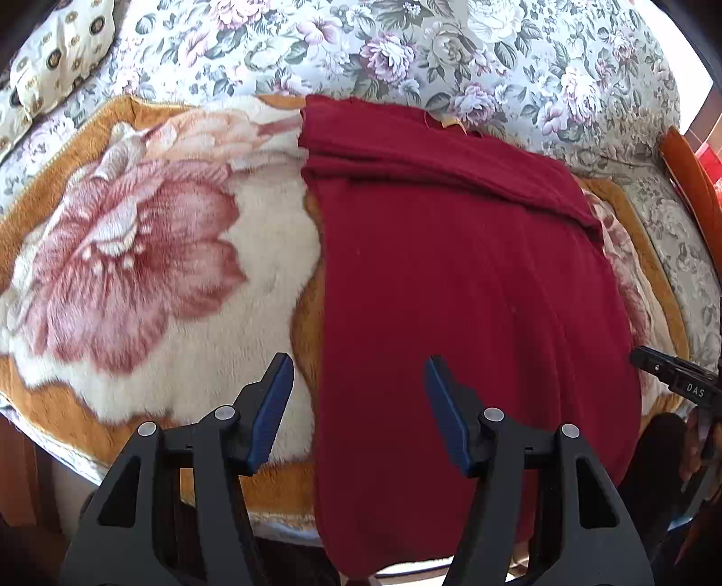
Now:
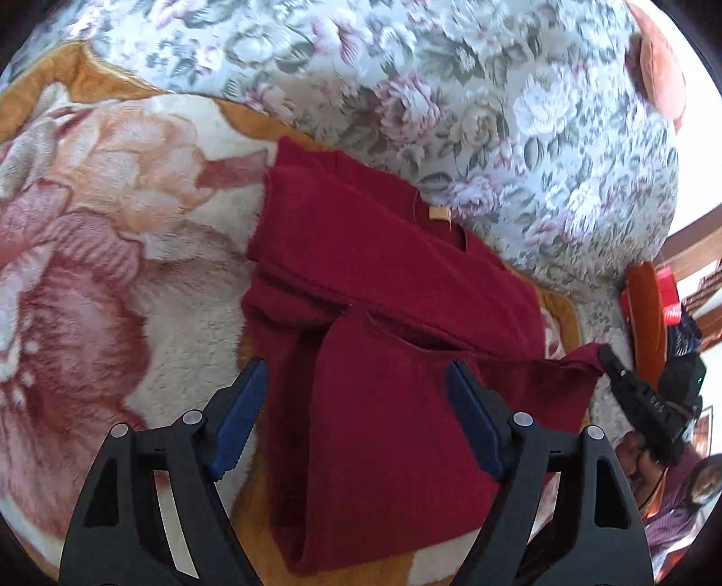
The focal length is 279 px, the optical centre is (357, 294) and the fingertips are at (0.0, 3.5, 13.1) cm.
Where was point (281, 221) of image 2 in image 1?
[314, 124]
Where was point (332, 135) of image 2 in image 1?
[346, 94]
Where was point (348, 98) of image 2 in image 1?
[344, 64]
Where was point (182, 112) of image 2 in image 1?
[233, 107]
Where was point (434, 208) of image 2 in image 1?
[445, 120]
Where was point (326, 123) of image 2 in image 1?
[338, 87]
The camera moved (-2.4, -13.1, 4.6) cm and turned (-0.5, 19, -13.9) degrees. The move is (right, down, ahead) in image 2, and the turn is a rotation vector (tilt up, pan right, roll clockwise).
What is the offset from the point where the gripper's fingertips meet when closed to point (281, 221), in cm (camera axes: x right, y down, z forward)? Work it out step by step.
Same point in image 1: (314, 124)
Lens distortion: too large to triangulate
Depth by eye ≈ 15.8 cm
Right of the camera ≈ -4.6 cm
Down from the camera ≈ -4.4 cm
From the fingertips = (right, down, depth) - fingertips = (-4.6, -4.4, 15.8) - (0.0, 3.5, 13.1) = (-4.6, -7.9, 2.7) cm
Would the fingertips close on that exact spot? no
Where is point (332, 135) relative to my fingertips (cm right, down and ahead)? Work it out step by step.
Same point in image 1: (346, 94)
Lens distortion: too large to triangulate
Depth by eye ≈ 27.3 cm
Right of the camera ≈ -2.8 cm
Down from the camera ≈ -17.7 cm
From the fingertips = (right, down, depth) - fingertips = (-2.8, -17.7, 27.3) - (0.0, 3.5, 13.1) = (-2.8, -21.2, 14.2) cm
Would the fingertips close on that exact spot? no
